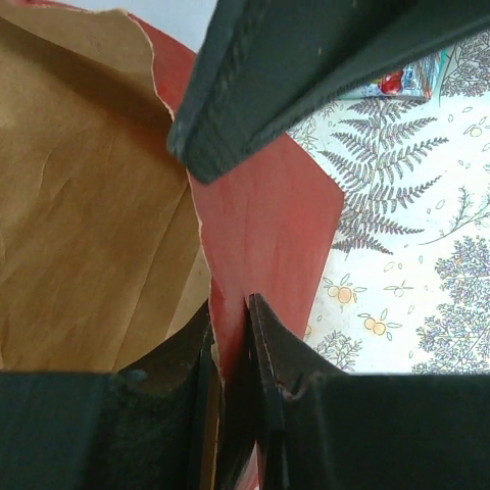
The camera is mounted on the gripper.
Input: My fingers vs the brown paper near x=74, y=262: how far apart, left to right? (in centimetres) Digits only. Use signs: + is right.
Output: -11
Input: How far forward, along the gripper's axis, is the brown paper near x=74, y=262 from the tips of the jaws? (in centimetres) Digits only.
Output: 8
